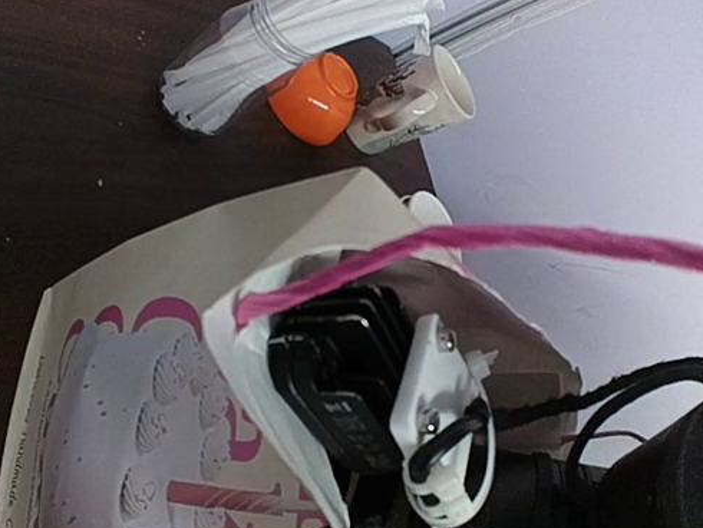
What's the depth to point (68,464) in centimetres? A rough figure will do. Write numbers in words.
sixteen centimetres

What's the depth to point (205,507) in centimetres? A rough figure will do. Write numbers in words.
twelve centimetres

What's the depth to point (667,231) in centimetres? A rough figure will do. Write numbers in words.
fifty-seven centimetres

What's the depth to point (192,157) in centimetres? A rough figure will do. Write numbers in words.
thirty-seven centimetres

What's the depth to point (567,293) in centimetres? A rough figure will do. Write numbers in words.
sixty-six centimetres

What's the depth to point (286,157) in centimetres? A rough figure will do. Write numbers in words.
forty-six centimetres

Compute the norm of the vector from point (567,293) to point (68,464). Measure in centimetres. A rough figure will do. Write numbers in words.
sixty-six centimetres

